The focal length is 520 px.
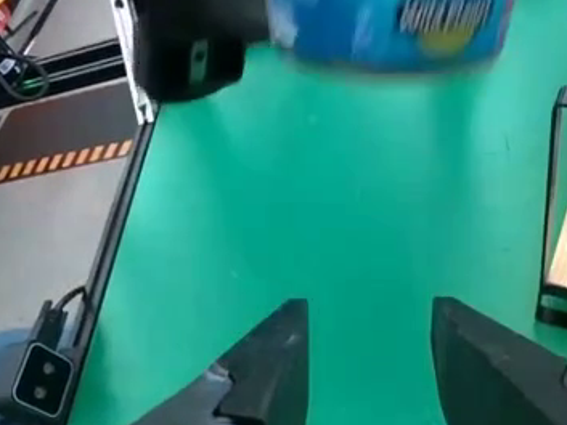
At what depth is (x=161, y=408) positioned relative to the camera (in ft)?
0.208

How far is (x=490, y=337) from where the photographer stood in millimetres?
81

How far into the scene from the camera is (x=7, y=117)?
266.8 cm

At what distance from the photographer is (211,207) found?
0.481 metres

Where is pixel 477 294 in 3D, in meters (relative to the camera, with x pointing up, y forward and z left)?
(-0.055, 0.338, -0.130)

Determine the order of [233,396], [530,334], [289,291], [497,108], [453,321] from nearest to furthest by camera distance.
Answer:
1. [233,396]
2. [453,321]
3. [530,334]
4. [289,291]
5. [497,108]

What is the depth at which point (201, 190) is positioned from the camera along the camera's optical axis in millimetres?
500

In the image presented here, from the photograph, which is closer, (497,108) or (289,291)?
(289,291)

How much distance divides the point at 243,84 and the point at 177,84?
0.328m

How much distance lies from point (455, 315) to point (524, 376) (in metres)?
0.024

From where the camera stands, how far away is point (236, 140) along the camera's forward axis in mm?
532

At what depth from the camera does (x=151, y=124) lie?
1.982 feet

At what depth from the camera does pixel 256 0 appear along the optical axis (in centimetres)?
22.6

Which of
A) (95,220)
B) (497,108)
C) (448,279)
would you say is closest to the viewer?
(448,279)

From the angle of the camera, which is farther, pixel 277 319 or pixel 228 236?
pixel 228 236

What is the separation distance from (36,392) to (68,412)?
3.5 centimetres

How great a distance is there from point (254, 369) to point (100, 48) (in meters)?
0.742

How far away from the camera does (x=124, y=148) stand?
2.135 m

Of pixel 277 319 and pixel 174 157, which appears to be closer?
pixel 277 319

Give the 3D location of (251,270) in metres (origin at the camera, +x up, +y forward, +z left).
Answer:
(-0.046, 0.417, 0.025)

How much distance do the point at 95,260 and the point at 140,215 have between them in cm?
5.8

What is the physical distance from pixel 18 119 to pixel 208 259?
253.5 centimetres

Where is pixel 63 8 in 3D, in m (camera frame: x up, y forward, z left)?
(1.273, 3.404, 1.370)
